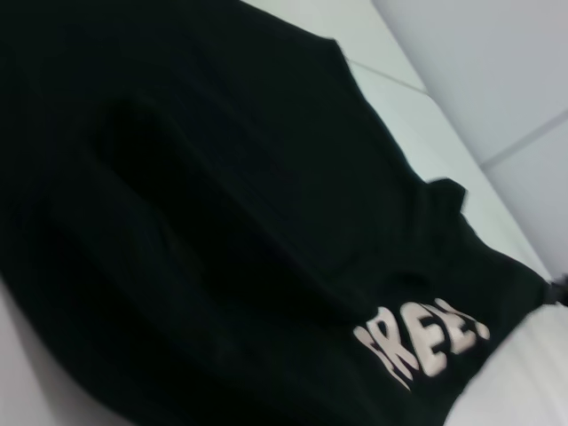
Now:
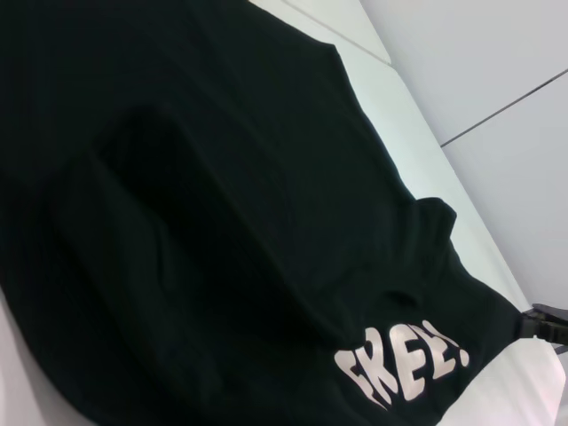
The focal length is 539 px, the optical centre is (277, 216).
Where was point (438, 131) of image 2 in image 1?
[477, 152]
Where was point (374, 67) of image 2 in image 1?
[407, 96]
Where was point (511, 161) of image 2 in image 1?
[557, 181]
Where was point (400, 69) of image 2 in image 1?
[434, 94]
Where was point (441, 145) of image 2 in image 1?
[482, 168]
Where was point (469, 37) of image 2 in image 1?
[503, 58]
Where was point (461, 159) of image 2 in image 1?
[504, 181]
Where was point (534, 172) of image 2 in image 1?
out of view
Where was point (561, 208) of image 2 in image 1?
out of view
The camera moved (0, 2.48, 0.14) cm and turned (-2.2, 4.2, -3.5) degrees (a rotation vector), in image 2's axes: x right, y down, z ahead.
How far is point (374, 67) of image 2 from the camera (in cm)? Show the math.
Match in image 1: (407, 96)
Lens distortion: small
Corrected for the turn = (407, 96) rotated by (2.2, -4.2, 3.5) degrees = (374, 83)
Shift in y = 83 - 67 = 16 px
Pixels from centre = 83 - 216 = -133 px
Depth = (focal length · move down - pixels from centre · move ahead) / shift = (539 · 2.48 - (-133) · 0.14) / 16 = (1336.72 - (-18.62)) / 16 = 1355.34 / 16 = 84.7 cm
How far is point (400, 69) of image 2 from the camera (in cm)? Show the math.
Match in image 1: (434, 94)
Lens distortion: small
Corrected for the turn = (434, 94) rotated by (2.2, -4.2, 3.5) degrees = (401, 83)
Shift in y = 83 - 69 = 14 px
Pixels from centre = 83 - 216 = -133 px
Depth = (focal length · move down - pixels from centre · move ahead) / shift = (539 · 2.48 - (-133) · 0.14) / 14 = (1336.72 - (-18.62)) / 14 = 1355.34 / 14 = 96.8 cm
